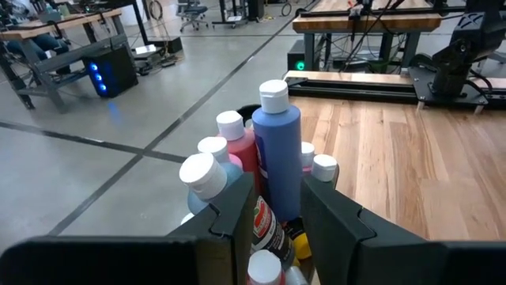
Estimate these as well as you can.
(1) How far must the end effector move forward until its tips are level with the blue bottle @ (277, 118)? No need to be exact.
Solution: 6 in
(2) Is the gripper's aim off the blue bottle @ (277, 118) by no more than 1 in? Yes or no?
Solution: yes
